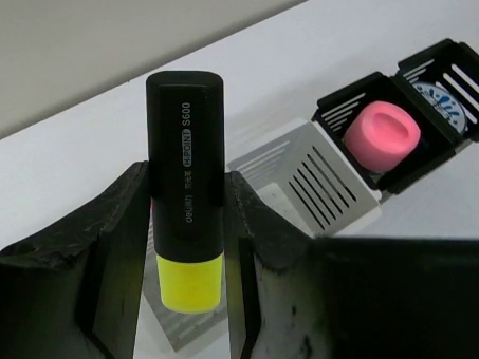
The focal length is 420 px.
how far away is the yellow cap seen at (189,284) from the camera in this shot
It's 156 mm away.
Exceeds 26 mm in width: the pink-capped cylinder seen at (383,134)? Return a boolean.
True
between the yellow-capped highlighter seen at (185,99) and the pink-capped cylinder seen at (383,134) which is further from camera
The pink-capped cylinder is the more distant one.
